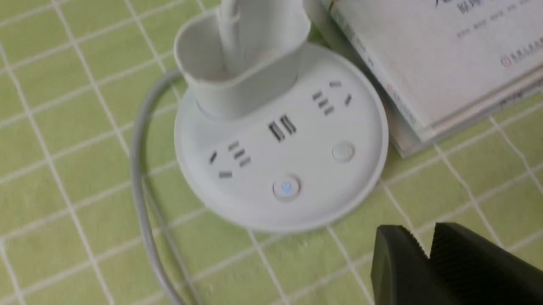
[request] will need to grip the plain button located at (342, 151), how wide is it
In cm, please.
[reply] 1.3 cm
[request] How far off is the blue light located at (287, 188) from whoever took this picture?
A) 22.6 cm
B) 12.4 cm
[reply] A
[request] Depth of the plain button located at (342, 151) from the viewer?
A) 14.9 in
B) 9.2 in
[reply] B
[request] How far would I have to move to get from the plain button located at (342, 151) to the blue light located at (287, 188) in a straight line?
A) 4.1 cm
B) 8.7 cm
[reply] A
